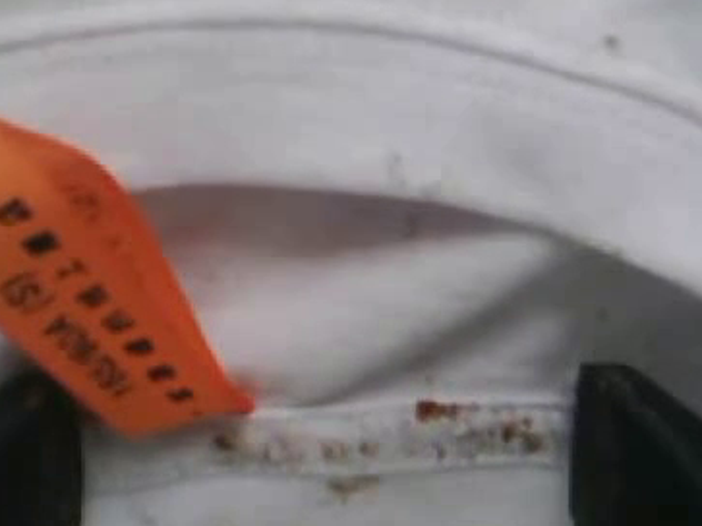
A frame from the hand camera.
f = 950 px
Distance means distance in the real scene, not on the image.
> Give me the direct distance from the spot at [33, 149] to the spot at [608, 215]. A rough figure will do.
around 5 cm
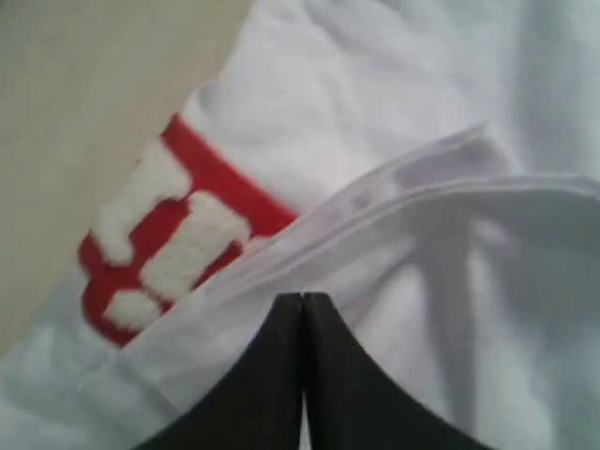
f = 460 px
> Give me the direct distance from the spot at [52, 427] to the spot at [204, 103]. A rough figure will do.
around 17 cm
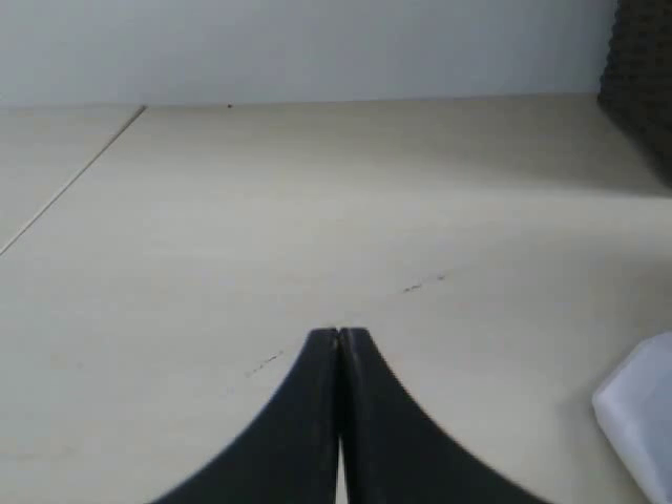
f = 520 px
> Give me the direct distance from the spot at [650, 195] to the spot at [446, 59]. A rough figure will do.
around 28 cm
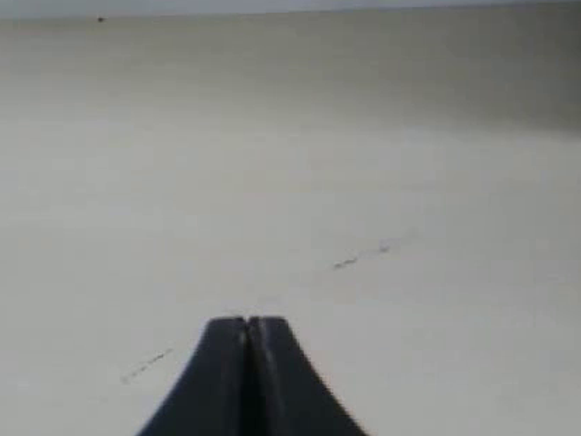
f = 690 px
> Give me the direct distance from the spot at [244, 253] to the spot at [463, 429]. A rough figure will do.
around 15 cm
